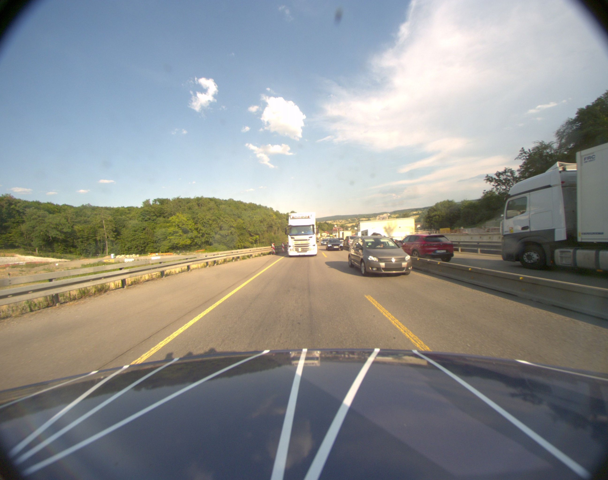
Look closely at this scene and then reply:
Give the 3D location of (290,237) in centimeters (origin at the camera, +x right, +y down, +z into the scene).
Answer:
(-128, -43, 1787)

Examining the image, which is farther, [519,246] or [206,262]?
[206,262]

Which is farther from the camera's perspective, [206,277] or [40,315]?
[206,277]

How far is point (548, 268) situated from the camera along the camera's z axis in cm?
782

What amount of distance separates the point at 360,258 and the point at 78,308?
29.3ft

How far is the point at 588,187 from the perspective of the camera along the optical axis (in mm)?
6563

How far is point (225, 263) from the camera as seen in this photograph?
15.7m

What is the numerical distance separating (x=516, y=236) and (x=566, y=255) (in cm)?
177

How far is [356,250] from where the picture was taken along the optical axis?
31.3 feet

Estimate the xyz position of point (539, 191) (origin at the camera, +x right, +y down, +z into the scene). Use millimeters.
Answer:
(8798, -1930, 8026)

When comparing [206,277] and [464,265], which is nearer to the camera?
[206,277]

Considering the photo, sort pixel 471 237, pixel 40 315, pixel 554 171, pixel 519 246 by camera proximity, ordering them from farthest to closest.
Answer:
pixel 471 237 → pixel 519 246 → pixel 554 171 → pixel 40 315

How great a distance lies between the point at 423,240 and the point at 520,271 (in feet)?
12.4

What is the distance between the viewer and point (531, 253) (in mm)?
8459

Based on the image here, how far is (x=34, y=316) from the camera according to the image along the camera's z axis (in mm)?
5090

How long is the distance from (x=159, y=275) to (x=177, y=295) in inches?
155

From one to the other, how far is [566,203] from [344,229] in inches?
2164

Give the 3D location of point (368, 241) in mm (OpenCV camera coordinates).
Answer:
(2994, -39, 10057)

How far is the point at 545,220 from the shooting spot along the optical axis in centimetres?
784

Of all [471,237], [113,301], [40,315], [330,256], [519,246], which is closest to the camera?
[40,315]

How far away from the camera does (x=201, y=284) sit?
8.30 metres

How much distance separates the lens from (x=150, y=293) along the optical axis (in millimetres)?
7114

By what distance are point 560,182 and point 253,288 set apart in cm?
1143
